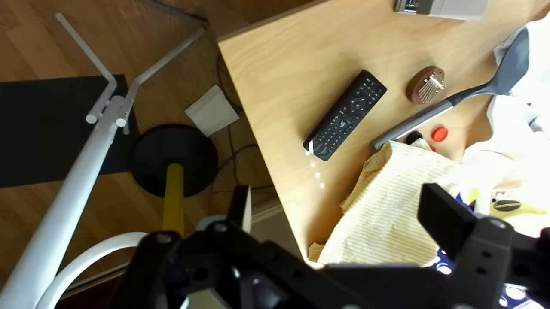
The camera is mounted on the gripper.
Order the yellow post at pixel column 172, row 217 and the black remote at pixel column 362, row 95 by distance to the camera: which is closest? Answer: the black remote
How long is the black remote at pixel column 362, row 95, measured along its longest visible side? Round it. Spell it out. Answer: sixteen centimetres
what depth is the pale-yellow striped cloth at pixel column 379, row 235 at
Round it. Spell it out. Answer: seventy centimetres
